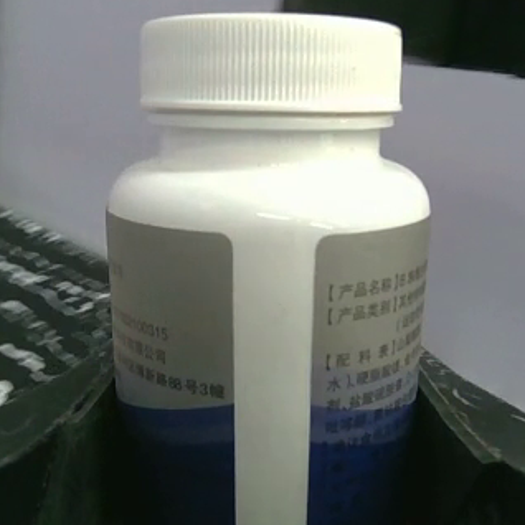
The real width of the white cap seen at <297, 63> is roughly 12mm.
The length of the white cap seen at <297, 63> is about 36mm.
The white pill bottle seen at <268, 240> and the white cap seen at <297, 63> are 23mm apart.
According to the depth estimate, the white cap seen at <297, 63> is 81mm from the camera.
